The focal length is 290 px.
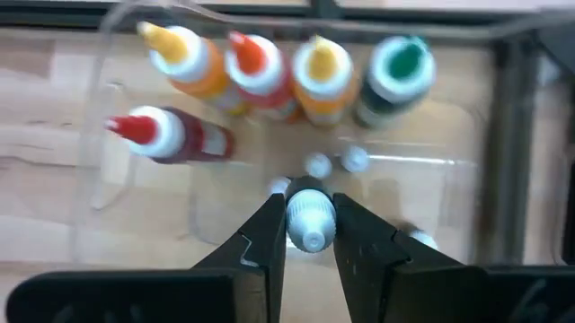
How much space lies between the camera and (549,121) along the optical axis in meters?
0.217

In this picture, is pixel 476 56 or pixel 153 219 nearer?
pixel 476 56

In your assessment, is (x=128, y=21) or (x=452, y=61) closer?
(x=452, y=61)

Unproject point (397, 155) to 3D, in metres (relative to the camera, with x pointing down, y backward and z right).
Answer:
(-0.004, -0.232, 0.089)

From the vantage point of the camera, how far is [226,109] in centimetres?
23.7

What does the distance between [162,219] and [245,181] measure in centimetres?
8.3

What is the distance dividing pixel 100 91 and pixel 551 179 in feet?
1.269

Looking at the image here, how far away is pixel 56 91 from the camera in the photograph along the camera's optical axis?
27.9cm

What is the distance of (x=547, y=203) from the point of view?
21.7cm

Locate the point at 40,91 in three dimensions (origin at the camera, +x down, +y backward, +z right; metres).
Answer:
(-0.068, -0.281, -0.239)

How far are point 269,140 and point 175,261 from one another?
0.134 meters

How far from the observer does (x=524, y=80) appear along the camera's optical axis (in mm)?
203

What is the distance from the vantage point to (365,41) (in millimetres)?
235

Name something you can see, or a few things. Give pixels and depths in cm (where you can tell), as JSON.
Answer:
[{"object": "clear container", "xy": [118, 135]}, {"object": "large bottles", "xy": [270, 63], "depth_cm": 14.7}]

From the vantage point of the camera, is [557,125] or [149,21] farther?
[149,21]

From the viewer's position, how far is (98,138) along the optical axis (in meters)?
0.270

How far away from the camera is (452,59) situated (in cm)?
22.8

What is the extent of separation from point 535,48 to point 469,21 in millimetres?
47
